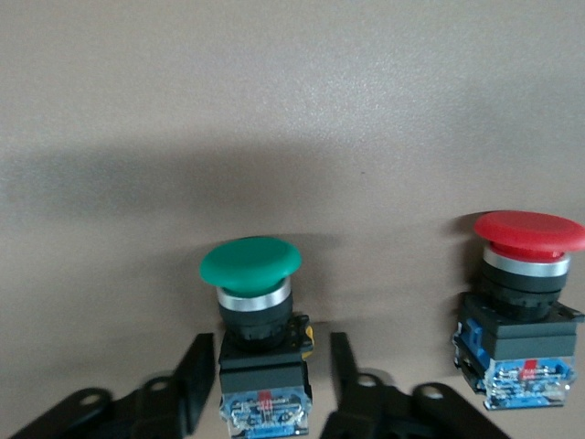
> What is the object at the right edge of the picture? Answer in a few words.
a mushroom-head push button
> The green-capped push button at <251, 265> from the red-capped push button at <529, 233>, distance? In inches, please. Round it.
4
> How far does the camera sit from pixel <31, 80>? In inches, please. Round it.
5
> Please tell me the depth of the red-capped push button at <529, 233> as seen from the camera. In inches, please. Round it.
5
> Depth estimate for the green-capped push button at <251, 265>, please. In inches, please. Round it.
5
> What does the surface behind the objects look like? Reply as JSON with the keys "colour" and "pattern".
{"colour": "grey-beige", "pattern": "plain"}
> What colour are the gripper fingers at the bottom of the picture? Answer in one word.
Black
